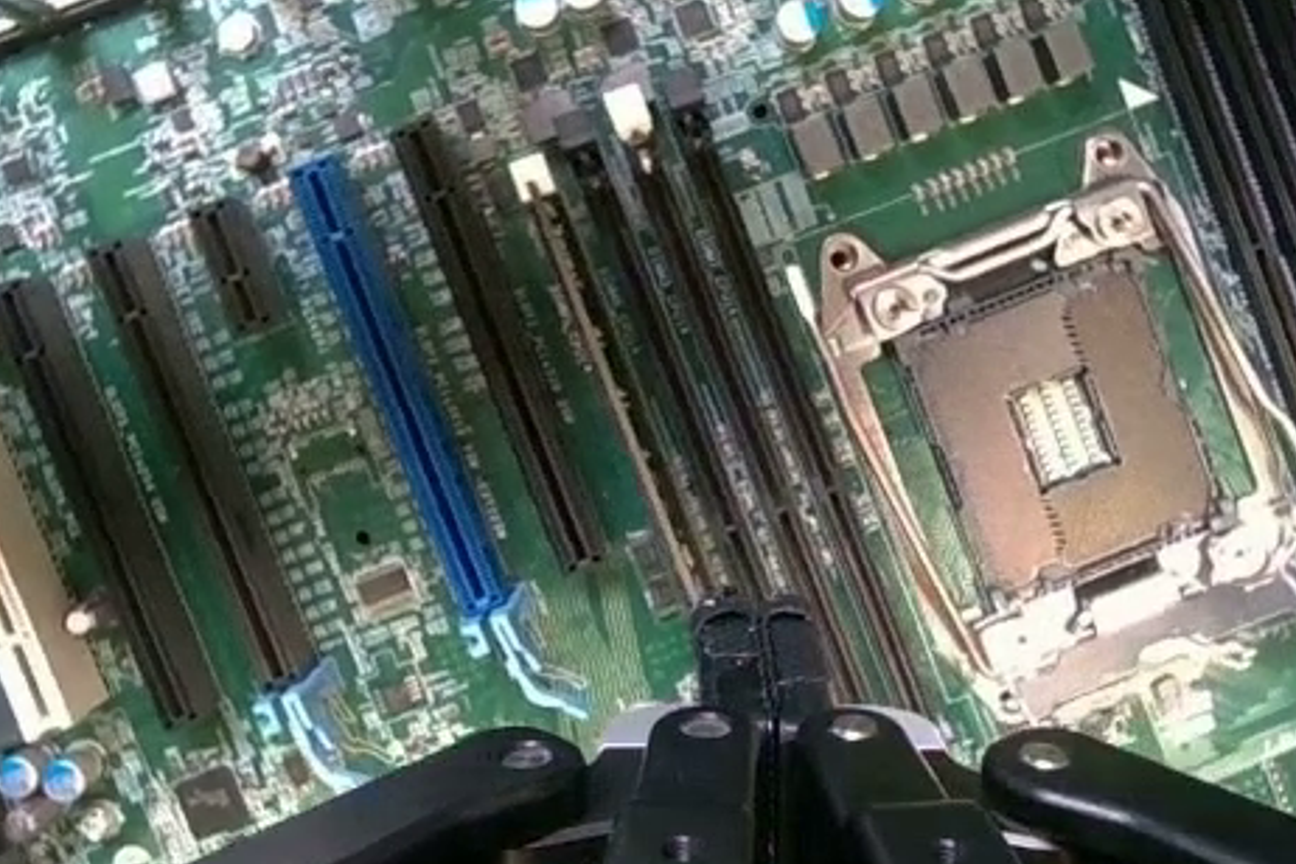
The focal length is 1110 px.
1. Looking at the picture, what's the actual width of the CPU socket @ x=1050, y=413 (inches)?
About 3.0 inches.
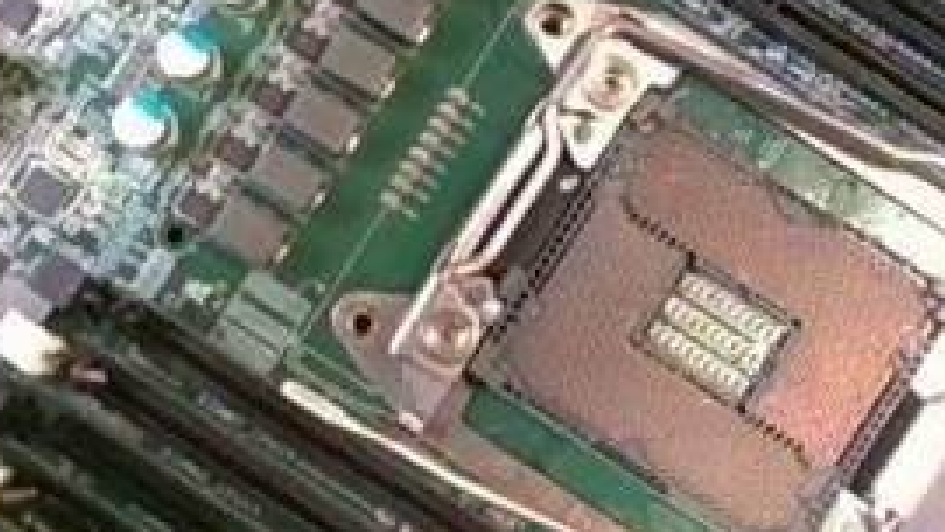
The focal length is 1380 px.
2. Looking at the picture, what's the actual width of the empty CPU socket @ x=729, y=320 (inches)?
About 2.2 inches.
